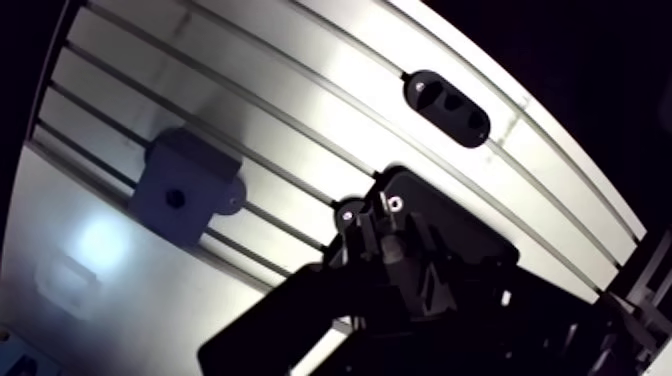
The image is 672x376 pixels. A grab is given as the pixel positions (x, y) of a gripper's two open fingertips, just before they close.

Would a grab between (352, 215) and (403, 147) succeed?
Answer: No

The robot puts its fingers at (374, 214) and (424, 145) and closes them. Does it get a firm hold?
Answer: No

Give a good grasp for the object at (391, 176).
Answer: [[453, 219], [469, 199]]

